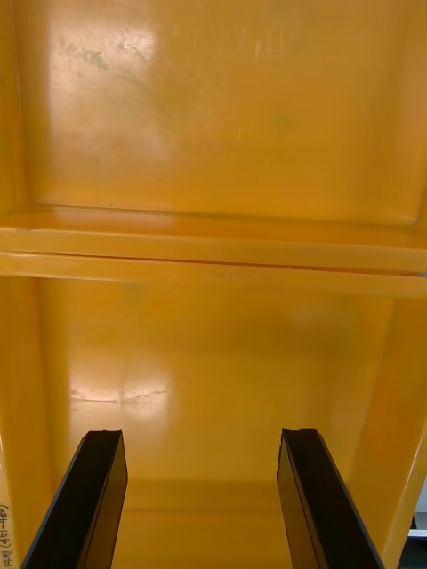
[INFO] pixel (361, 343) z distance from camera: 30.7 cm
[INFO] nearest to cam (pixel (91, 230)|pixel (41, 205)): pixel (91, 230)
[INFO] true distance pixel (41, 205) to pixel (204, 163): 12.6 cm
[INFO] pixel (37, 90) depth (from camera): 23.7 cm
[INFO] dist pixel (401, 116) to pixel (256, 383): 24.2 cm
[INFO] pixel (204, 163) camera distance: 25.6 cm
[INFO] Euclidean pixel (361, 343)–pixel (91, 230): 24.4 cm
